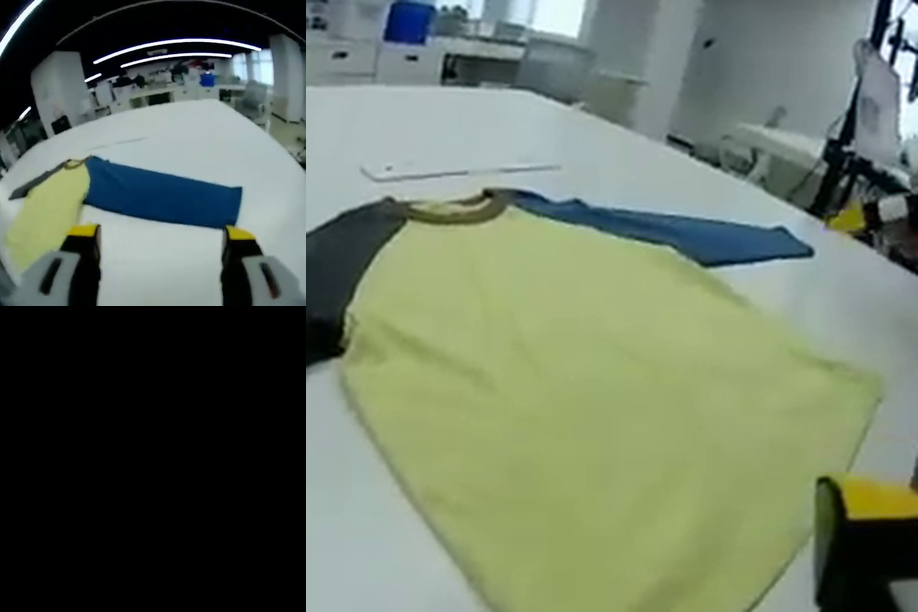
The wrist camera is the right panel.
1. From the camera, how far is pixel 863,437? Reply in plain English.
13.2 inches.
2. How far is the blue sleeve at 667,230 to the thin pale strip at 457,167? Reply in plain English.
Somewhere around 10.9 inches.
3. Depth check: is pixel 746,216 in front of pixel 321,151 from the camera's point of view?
No.
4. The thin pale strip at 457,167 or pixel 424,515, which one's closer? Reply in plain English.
Pixel 424,515 is closest.
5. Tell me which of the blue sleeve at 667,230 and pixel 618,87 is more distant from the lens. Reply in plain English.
Pixel 618,87.
